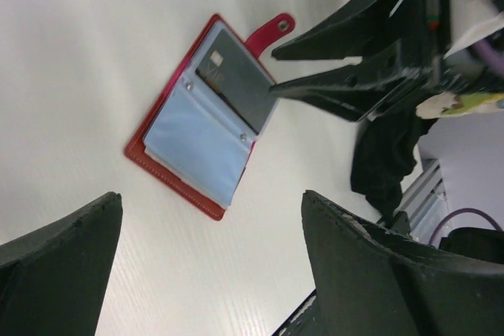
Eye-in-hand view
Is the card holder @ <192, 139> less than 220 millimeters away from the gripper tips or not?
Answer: yes
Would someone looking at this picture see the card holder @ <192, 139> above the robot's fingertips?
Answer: yes
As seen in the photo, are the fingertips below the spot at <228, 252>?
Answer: no
